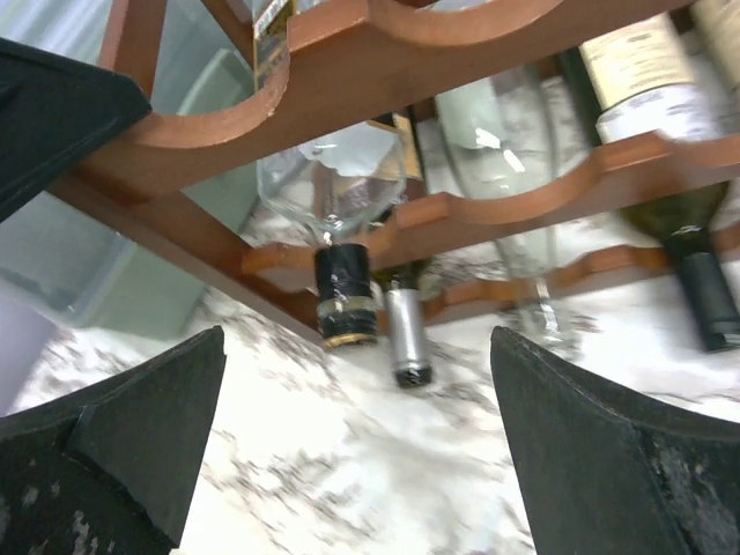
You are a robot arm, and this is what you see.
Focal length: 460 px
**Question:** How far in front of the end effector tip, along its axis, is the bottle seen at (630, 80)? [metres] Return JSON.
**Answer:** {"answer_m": 0.20}

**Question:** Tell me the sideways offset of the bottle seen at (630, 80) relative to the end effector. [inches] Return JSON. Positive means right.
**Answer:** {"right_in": 7}

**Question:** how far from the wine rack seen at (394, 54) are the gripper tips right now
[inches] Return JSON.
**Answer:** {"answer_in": 3}

